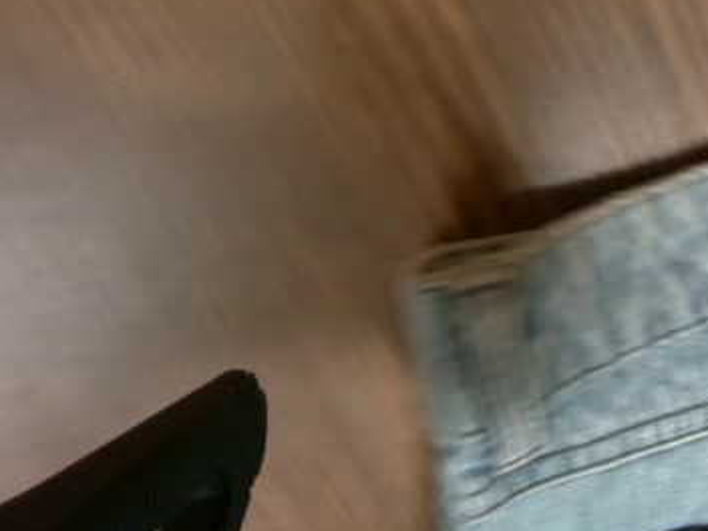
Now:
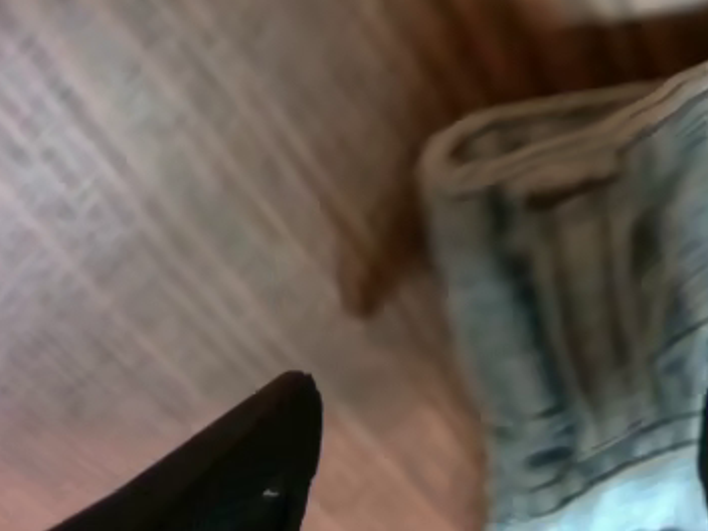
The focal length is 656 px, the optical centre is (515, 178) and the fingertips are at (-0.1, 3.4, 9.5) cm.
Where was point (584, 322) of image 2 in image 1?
[496, 369]
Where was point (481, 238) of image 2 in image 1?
[434, 316]
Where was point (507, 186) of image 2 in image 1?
[449, 285]
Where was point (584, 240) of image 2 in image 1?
[496, 317]
